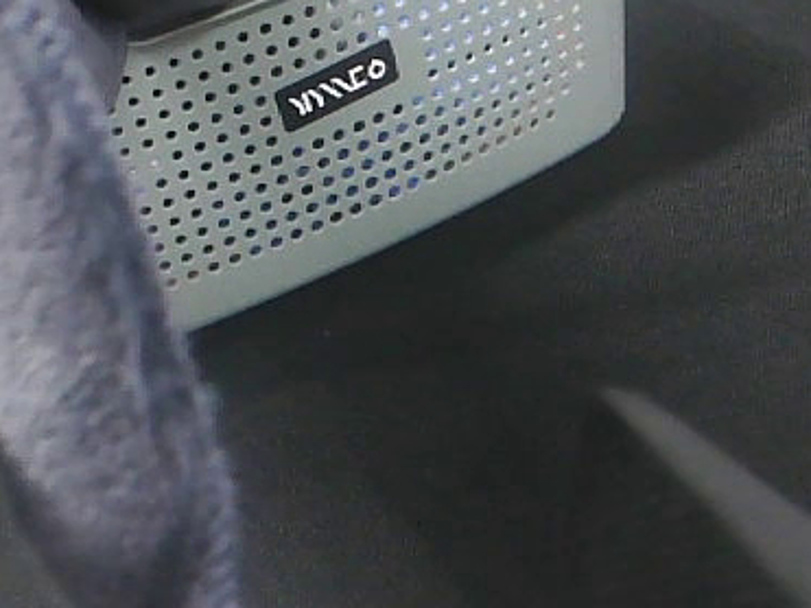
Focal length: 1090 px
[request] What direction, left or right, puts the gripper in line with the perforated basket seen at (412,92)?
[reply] right
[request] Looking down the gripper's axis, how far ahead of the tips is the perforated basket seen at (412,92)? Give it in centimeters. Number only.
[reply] 36.6
